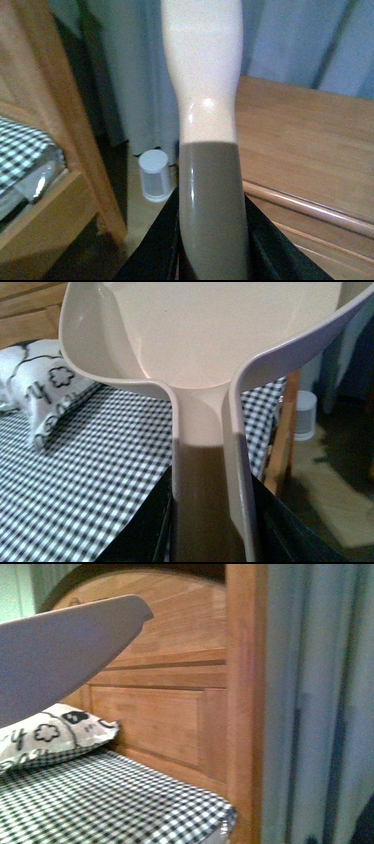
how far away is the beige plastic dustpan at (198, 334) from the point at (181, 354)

Straight line: 22 mm.

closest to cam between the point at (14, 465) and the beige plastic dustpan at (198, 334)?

The beige plastic dustpan at (198, 334) sits closer.

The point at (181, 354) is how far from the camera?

It's about 196 mm away.

